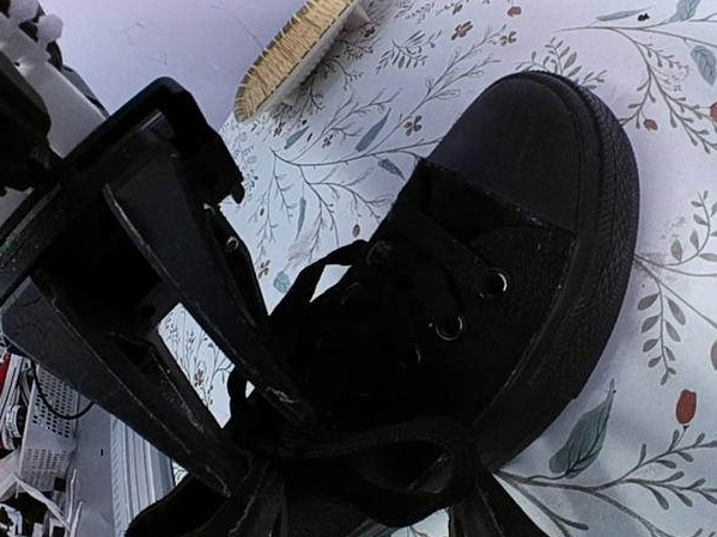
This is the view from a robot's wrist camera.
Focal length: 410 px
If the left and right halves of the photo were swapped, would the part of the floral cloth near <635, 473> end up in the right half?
No.

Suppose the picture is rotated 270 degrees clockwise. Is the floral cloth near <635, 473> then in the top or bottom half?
Top.

